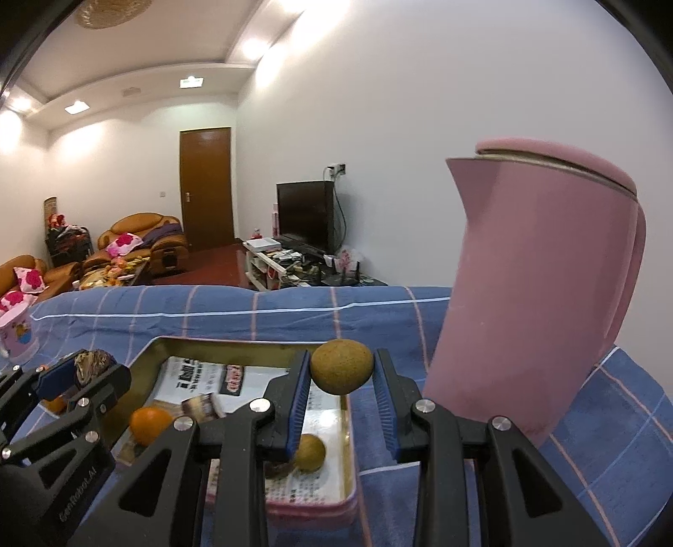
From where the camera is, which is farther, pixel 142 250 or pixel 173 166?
pixel 173 166

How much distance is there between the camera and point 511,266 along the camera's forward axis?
0.111 metres

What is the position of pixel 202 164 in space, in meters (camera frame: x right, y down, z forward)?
(-2.259, -2.073, 3.472)

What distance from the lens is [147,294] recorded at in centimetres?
28.5

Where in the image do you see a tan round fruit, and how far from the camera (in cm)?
[342, 366], 10.5 cm

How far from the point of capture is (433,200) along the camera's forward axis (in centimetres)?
103.0

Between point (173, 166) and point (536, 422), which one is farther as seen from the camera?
point (173, 166)

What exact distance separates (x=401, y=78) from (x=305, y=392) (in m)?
1.424

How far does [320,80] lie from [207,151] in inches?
115.72

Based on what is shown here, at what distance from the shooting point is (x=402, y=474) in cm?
14.7

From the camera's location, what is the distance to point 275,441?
0.211 feet

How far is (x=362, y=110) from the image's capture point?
4.048 feet

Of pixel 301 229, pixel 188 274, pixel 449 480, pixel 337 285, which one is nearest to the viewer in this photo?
pixel 449 480

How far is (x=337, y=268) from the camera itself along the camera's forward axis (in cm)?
142.9

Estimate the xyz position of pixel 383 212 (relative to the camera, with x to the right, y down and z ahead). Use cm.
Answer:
(23.7, -40.6, 130.8)

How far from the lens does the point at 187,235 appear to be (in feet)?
12.203

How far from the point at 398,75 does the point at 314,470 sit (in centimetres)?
148.5

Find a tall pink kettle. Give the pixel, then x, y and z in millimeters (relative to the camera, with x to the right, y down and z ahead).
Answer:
(543,290), at (100, 1, 97)

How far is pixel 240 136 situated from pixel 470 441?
14.339 feet
